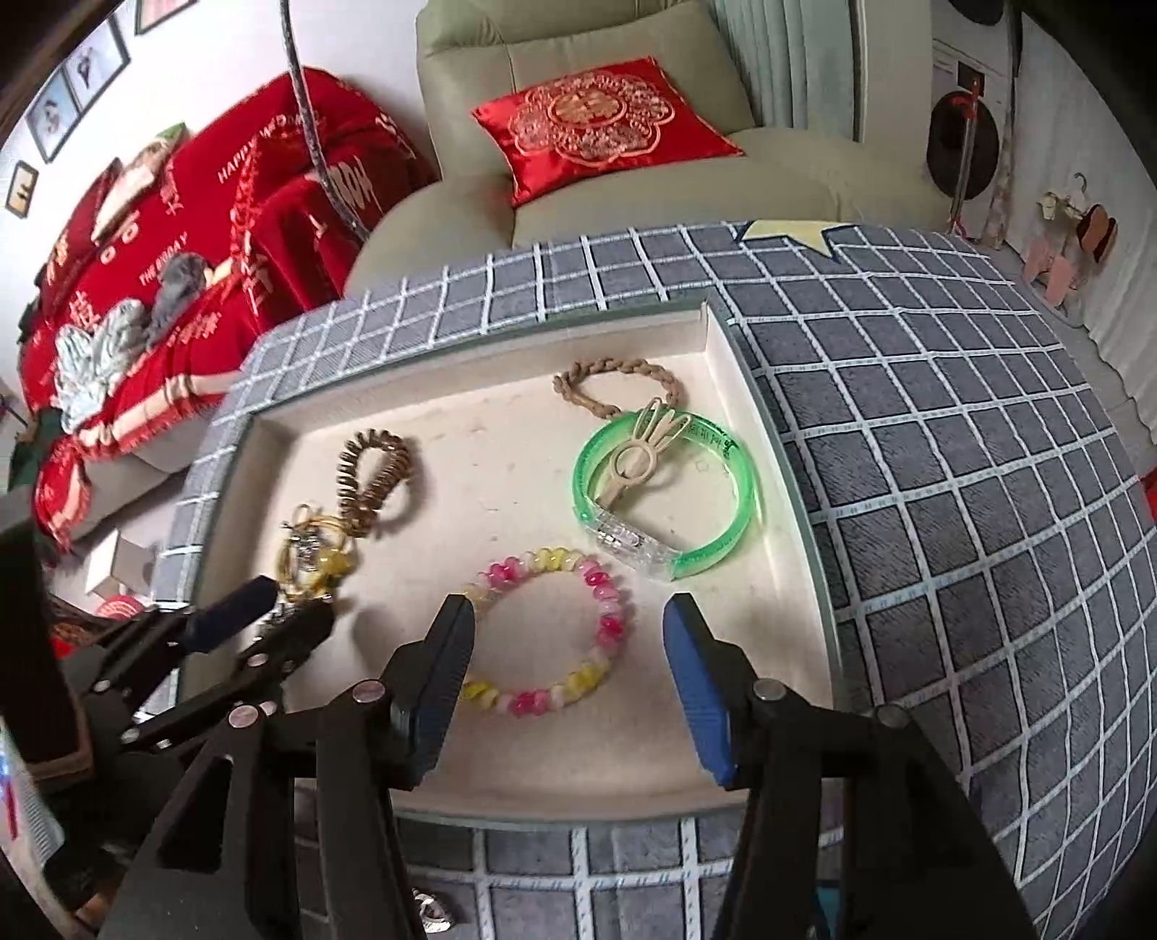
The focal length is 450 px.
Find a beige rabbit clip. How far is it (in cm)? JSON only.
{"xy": [633, 465], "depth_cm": 18.4}
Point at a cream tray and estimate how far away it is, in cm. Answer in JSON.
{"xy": [492, 435], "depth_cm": 22.0}
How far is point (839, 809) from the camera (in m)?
0.106
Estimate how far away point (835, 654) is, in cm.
11.2
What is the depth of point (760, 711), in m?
0.070
